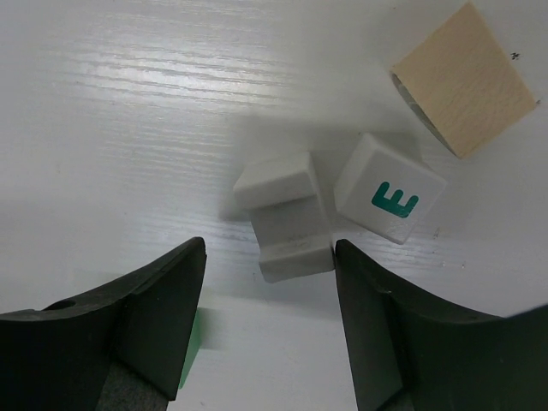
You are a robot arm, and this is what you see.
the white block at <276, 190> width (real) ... 1 inch
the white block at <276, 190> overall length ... 2 inches
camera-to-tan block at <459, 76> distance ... 4 inches
